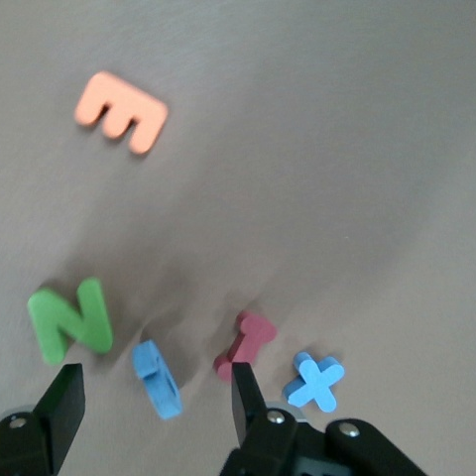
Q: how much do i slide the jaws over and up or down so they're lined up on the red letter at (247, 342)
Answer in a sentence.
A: Shift 1.5 inches to the right and 0.6 inches up.
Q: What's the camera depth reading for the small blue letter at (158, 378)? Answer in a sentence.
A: I'd say 6.5 inches.
